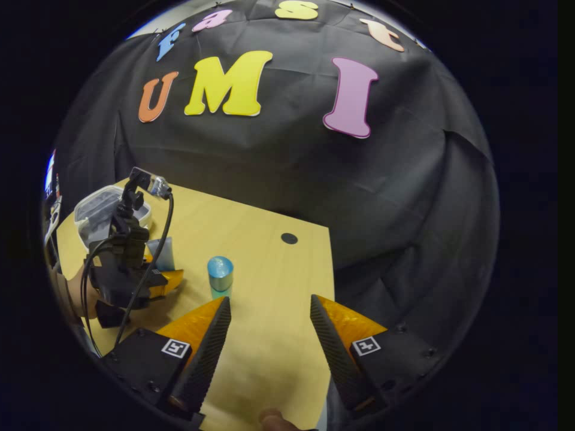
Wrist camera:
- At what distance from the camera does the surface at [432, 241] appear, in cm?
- 61.8 cm.
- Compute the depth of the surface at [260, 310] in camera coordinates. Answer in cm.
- 36.1 cm.
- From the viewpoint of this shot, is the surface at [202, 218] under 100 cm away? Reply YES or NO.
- YES.
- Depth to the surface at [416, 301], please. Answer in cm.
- 62.0 cm.
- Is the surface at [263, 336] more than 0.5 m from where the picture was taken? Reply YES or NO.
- NO.
